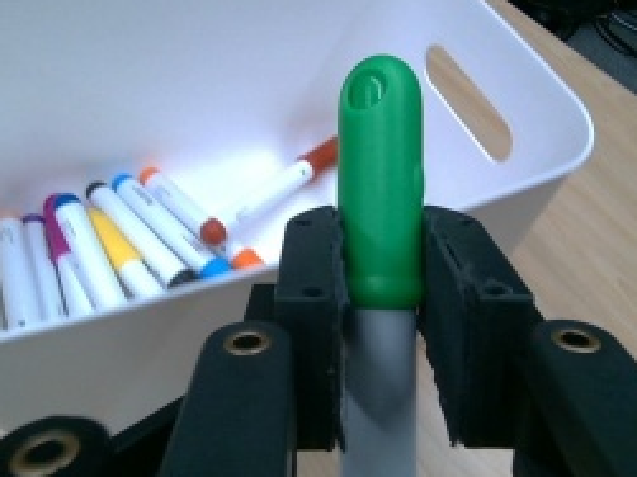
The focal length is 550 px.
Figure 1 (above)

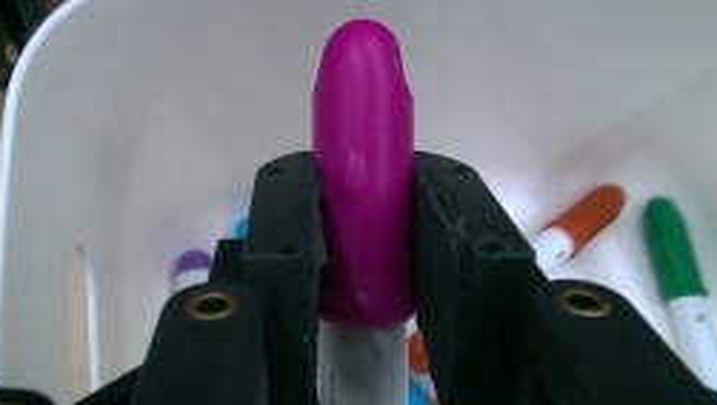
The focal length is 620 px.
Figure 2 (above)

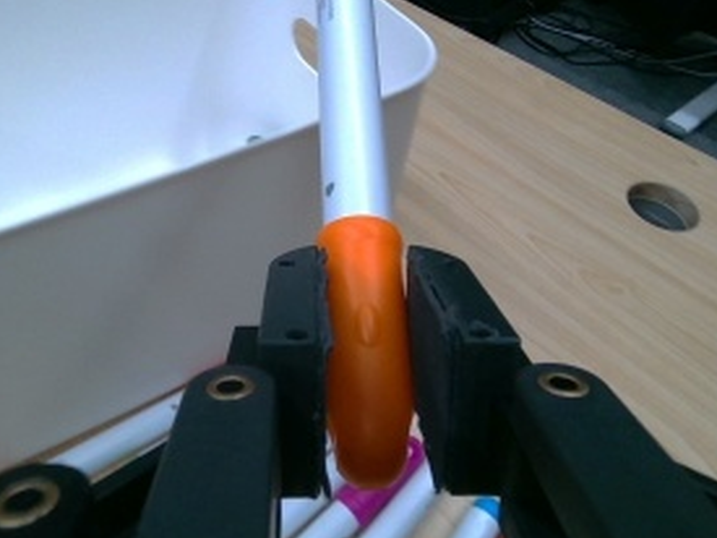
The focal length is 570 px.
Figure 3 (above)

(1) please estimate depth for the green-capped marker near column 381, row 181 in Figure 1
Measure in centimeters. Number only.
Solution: 10.0
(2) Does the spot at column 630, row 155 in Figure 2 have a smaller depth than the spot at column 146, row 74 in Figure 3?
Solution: Yes.
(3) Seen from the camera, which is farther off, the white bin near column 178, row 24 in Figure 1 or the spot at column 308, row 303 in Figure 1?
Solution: white bin near column 178, row 24 in Figure 1
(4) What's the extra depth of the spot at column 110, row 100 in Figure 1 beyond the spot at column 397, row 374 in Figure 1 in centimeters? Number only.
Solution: 20.2
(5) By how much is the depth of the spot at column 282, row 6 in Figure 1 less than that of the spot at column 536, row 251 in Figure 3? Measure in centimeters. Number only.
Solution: 7.2
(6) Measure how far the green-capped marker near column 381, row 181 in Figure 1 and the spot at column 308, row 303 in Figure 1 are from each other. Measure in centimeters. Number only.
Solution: 3.5
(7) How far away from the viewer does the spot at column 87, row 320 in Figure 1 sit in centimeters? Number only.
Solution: 14.6
